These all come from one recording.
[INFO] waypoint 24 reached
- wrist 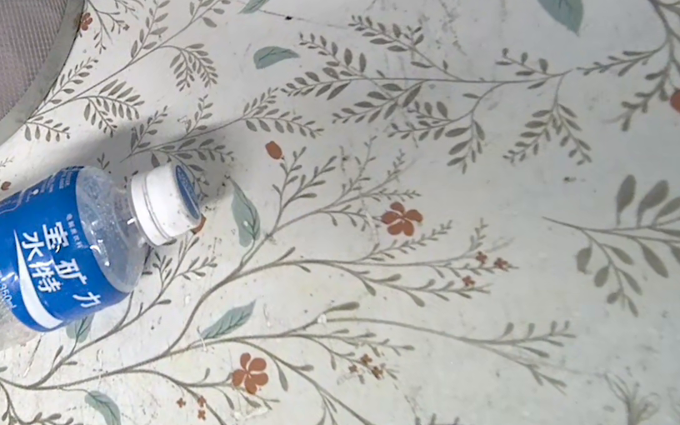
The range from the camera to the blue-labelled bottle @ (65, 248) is 22 centimeters.
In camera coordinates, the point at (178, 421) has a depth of 25 centimeters.
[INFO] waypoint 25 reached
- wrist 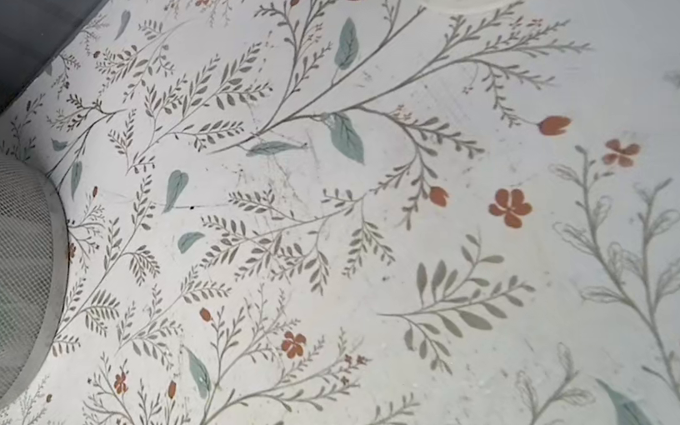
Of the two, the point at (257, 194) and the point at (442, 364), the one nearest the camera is the point at (442, 364).
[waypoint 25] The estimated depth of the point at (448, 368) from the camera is 30 centimeters.
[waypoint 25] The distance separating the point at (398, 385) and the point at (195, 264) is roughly 14 centimeters.
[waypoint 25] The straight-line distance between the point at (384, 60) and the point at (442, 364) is 15 centimeters.
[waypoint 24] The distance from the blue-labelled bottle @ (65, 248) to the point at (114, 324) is 6 centimeters.
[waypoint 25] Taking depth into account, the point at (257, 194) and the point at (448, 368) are 14 centimeters apart.
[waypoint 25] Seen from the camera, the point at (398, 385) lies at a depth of 30 centimeters.
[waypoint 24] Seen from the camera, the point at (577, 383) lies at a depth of 24 centimeters.
